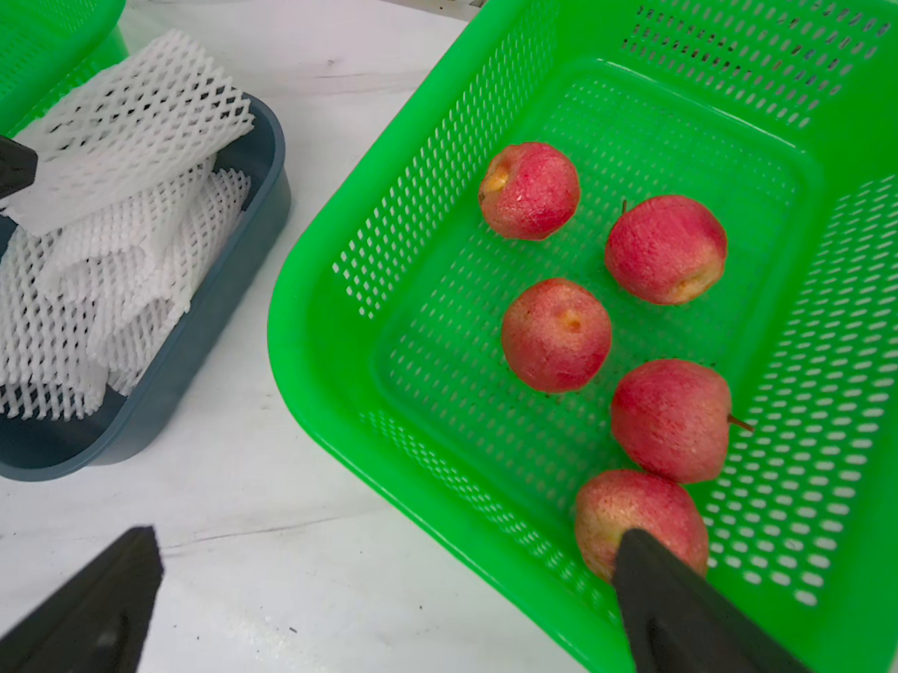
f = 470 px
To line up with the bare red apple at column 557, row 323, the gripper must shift right.
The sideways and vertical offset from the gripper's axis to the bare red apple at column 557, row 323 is 8.9 centimetres right and 3.5 centimetres down.
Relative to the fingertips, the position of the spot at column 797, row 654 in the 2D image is lower.
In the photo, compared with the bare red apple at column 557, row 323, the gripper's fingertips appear lower.
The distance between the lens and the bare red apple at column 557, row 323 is 24.8 centimetres.
